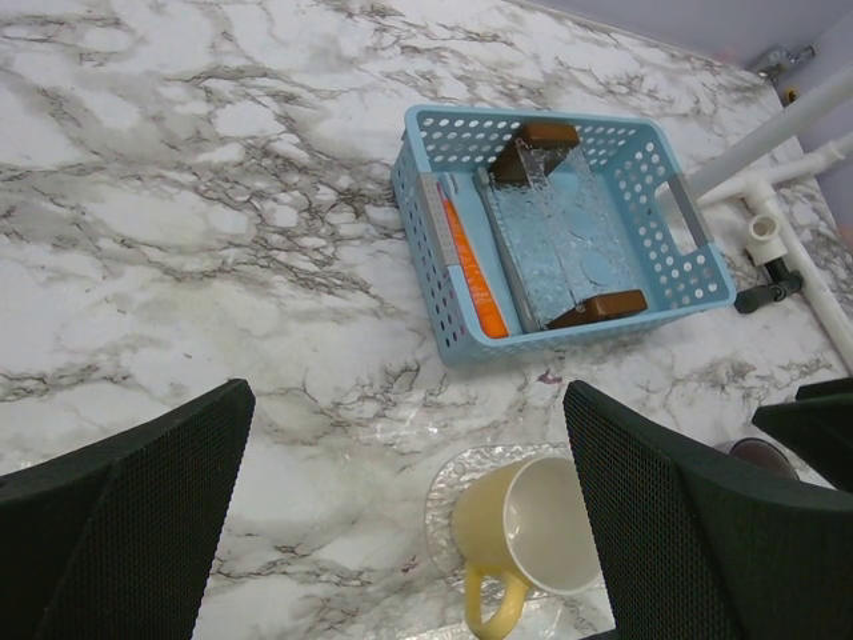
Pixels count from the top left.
Query: need to line the fingers up with the basket at (448, 140), which way, left or right?
Result: right
Query: What lateral correction lines the TCP up with the orange tube at (487, 310) (centimetres)? Leave out the unit. Use signs: + is left.
Result: -5.4
Query: depth from camera for the basket at (448, 140)
In centimetres, please. Leave out the unit.
Result: 47.2
Query: Distance between end-effector fingertips and the yellow mug at (520, 523) (centimetres)? Leave out the unit.
Result: 29.8
